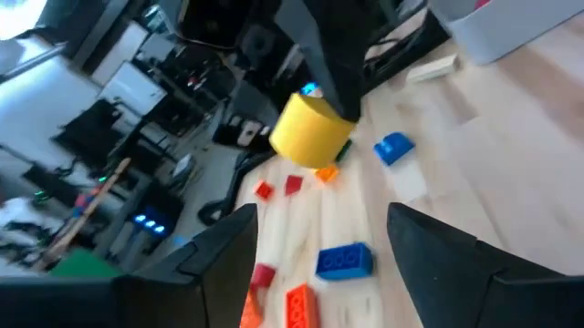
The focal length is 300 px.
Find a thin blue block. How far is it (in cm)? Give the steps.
Pixel: (345, 261)
Opposite edges: (317, 264), (372, 258)
Size in pixels = √((372 - 317)² + (264 - 258)²) = 55 px
Physical size ≈ 6.7 cm
Depth = focal length × physical size / size in pixels = 300 × 6.7 / 55 = 36.5 cm
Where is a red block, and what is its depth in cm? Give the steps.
Pixel: (265, 272)
Opposite edges: (259, 286), (266, 265)
Size in pixels = √((266 - 259)² + (286 - 265)²) = 22 px
Physical size ≈ 3.0 cm
Depth = focal length × physical size / size in pixels = 300 × 3.0 / 22 = 40.9 cm
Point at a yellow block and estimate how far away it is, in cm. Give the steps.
Pixel: (308, 137)
Opposite edges: (280, 116), (341, 146)
Size in pixels = √((341 - 280)² + (146 - 116)²) = 68 px
Physical size ≈ 3.4 cm
Depth = focal length × physical size / size in pixels = 300 × 3.4 / 68 = 15.0 cm
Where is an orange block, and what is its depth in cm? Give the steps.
Pixel: (301, 297)
Opposite edges: (286, 305), (317, 305)
Size in pixels = 317 - 286 = 31 px
Physical size ≈ 3.8 cm
Depth = focal length × physical size / size in pixels = 300 × 3.8 / 31 = 36.8 cm
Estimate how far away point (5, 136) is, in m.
3.97
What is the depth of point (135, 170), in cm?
395.2
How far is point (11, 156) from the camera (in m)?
3.74
